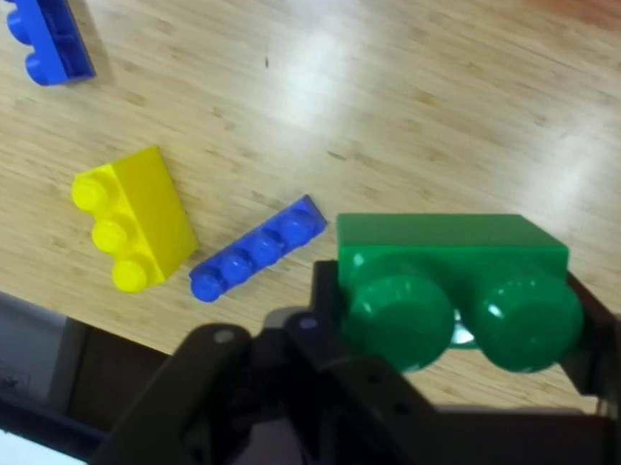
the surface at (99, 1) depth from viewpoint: 42.1 cm.
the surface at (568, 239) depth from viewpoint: 42.5 cm.
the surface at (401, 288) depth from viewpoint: 12.4 cm.
